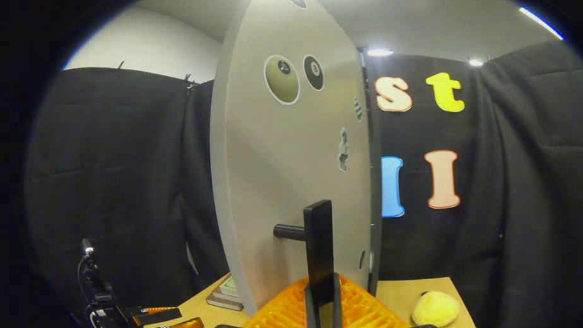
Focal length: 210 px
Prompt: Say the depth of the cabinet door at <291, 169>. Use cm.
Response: 14.8

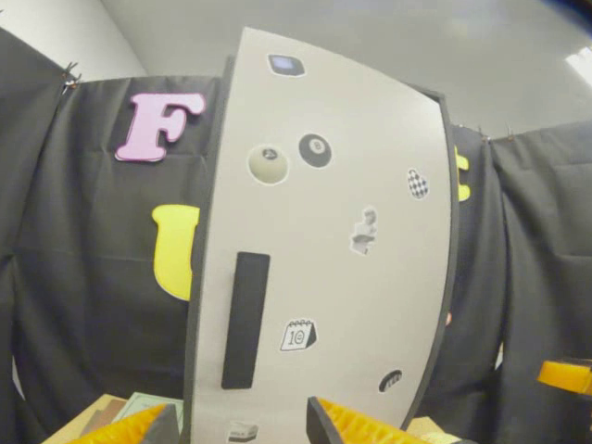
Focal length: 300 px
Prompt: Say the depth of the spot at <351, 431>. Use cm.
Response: 9.7

